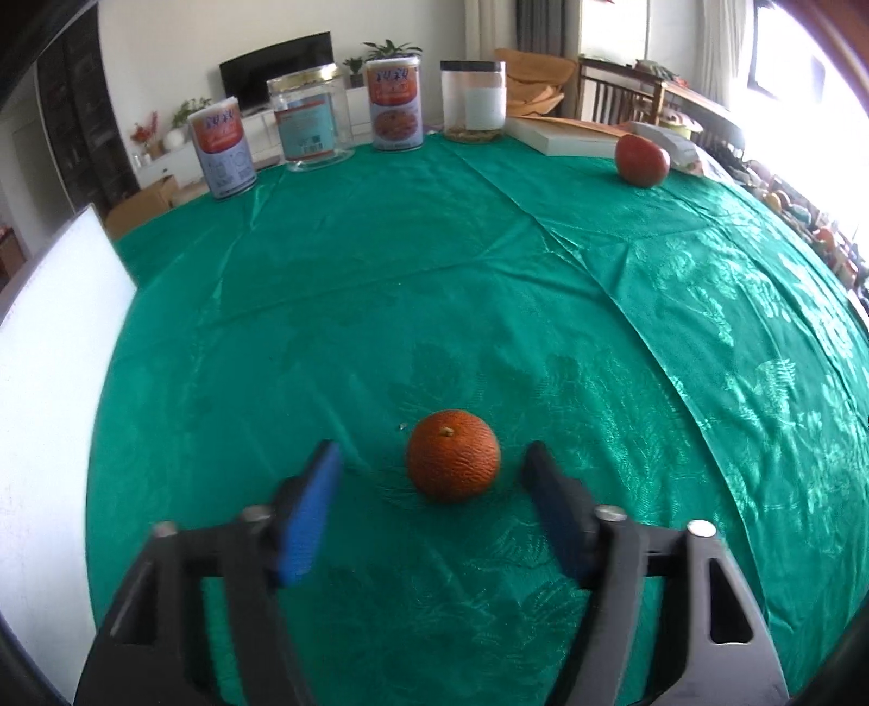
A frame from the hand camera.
Prompt: If the image were wrongly displayed as its mirror image, which way would one look from the large yellow-orange fruit at (454, 454) to find the apple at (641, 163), left or right?
Response: Left

Prompt: Suppose the lens faces south horizontally: is the green cloth at (686, 359) more to the east or west of the image centre?
Response: West

Prompt: In this photo, which edge of the apple faces toward the large yellow-orange fruit at (454, 454): left or right?
Response: Left

Prompt: Would the left arm have the shorter reach to the green cloth at (686, 359), if arms stood at the photo's left and right edges?
Response: No

